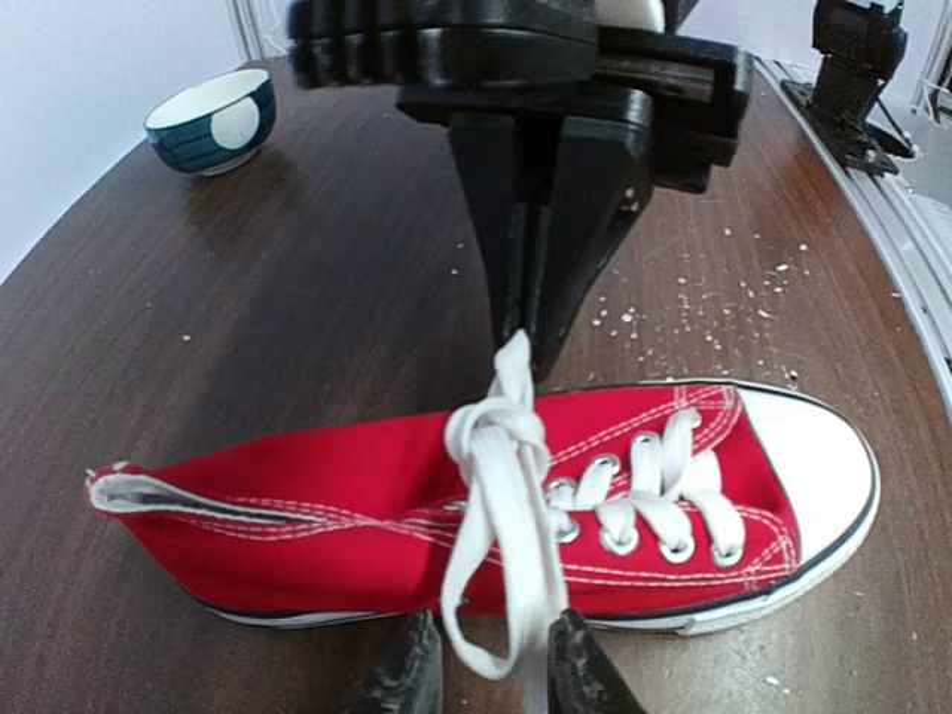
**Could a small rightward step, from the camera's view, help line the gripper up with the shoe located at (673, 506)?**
yes

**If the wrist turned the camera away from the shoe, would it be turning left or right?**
left

